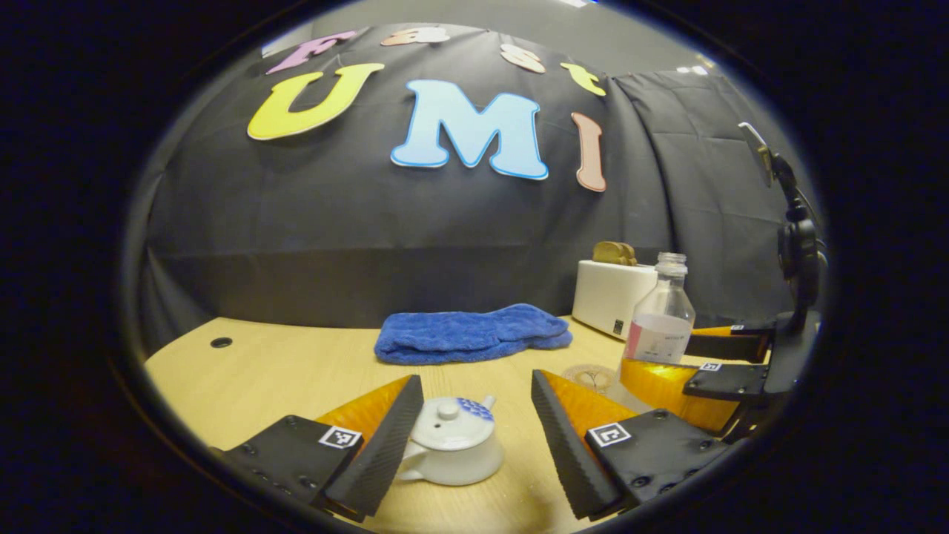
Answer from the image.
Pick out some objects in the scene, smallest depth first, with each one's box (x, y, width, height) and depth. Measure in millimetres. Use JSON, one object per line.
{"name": "round wooden coaster", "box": [561, 364, 55, 30], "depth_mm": 277}
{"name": "blue towel", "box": [374, 303, 198, 62], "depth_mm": 353}
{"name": "white toaster", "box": [572, 260, 85, 80], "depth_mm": 465}
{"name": "blue letter M", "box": [391, 79, 157, 101], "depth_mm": 502}

